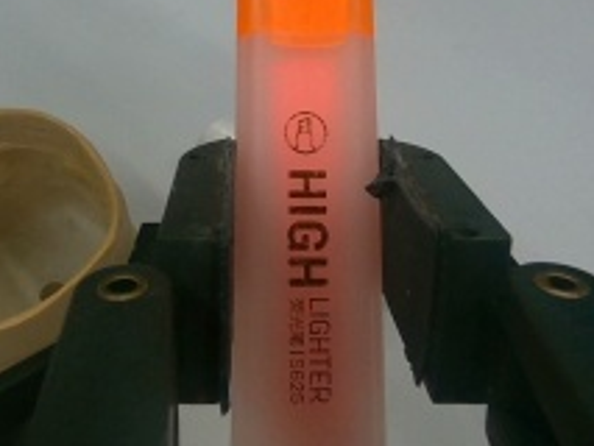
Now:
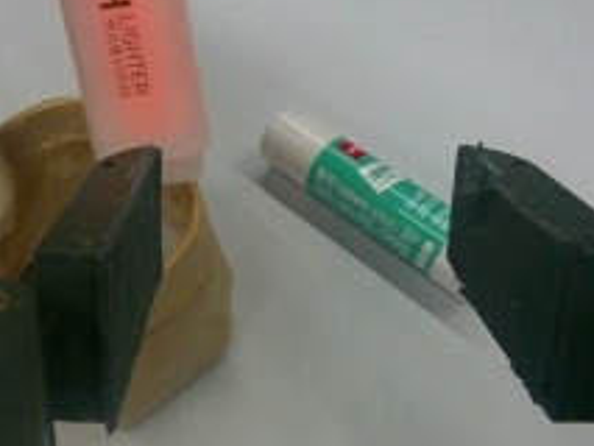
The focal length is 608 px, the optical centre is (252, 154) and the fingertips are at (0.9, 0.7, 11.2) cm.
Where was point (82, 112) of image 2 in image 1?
[16, 122]
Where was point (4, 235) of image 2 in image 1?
out of view
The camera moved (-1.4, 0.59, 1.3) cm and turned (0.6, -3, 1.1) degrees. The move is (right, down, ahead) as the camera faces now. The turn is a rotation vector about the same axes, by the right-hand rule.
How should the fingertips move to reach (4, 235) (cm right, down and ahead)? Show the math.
In image 1: out of view, so can't triangulate
Depth by eye: about 16.3 cm
Right of the camera = (x - centre x) * depth / focal length = (4 - 252) * 16.3 / 608 = -6.6 cm
Down from the camera = (y - centre y) * depth / focal length = (235 - 154) * 16.3 / 608 = 2.2 cm
Offset = (right, down, depth) - fingertips = (-6.6, 2.2, 16.3) - (0.9, 0.7, 11.2) = (-7.5, 1.5, 5.1) cm
Between the fingers? no
